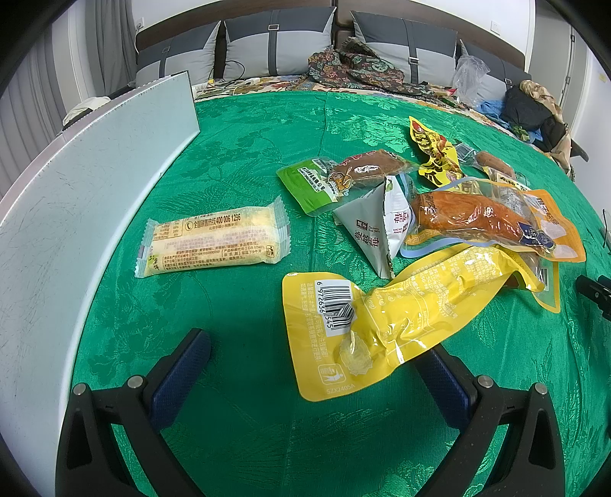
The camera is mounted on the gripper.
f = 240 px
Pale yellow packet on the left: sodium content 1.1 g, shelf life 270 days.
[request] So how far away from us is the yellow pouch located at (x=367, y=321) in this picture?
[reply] 92 mm
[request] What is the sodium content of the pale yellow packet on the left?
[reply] Its sodium content is 1.1 g.
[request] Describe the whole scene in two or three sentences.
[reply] Several packaged snacks lie on a patterned green cloth, most of them in a loose pile and one pale yellow packet set apart on the left. Two dark gripper fingers reach in from the bottom of the view. Behind the cloth are grey and white cushions, a patterned cloth and some other items.
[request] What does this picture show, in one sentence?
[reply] It shows a gripper in front of an assortment of packaged snacks on a green cloth, with grey and white cushions in the background.
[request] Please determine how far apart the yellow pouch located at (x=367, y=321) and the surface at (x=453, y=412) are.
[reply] 52 mm
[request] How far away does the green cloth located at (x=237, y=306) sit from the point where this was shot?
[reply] 122 mm
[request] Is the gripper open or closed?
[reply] The gripper is open.
